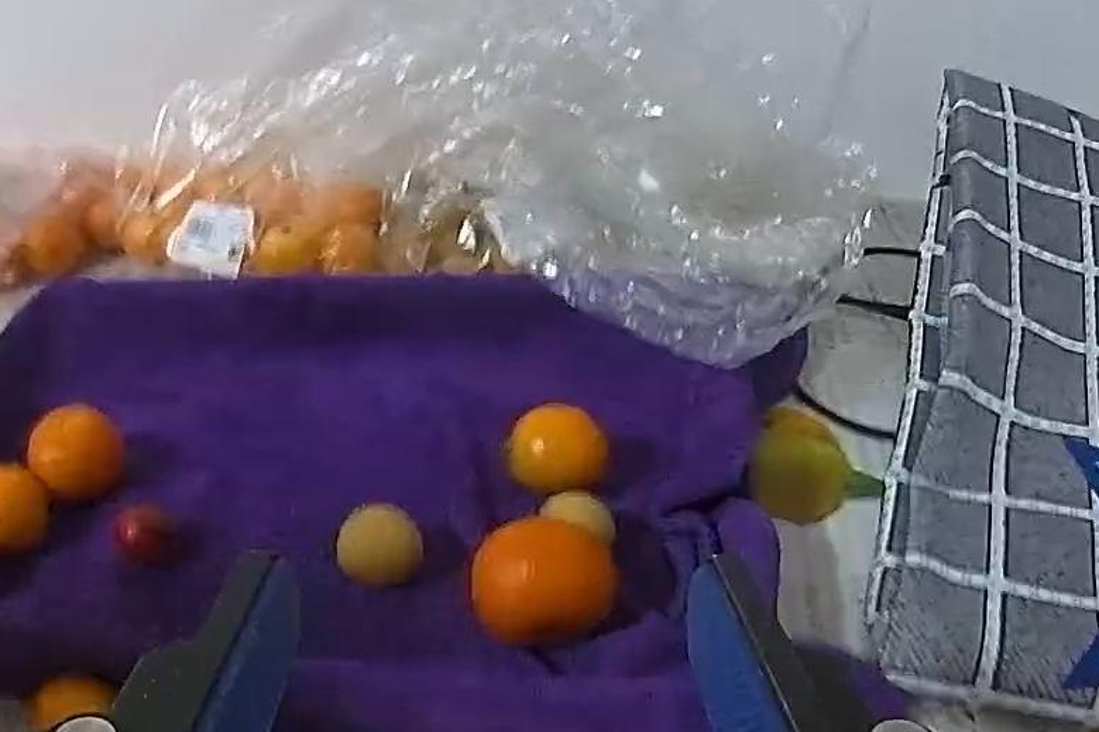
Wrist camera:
(1) To crop away whatever lies beyond the yellowish fruit near [377, 545], on the side opposite the orange near [542, 583], which edge of the image would you trim, right or left?
Solution: left
(2) Which half of the picture would contain the yellowish fruit near [377, 545], left or right, after a flip that keeps the top and bottom edges where they are?
Solution: right
(3) For someone standing behind the camera and looking the same way, is the grey checked cushion near [1098, 289] to their right or left?
Solution: right
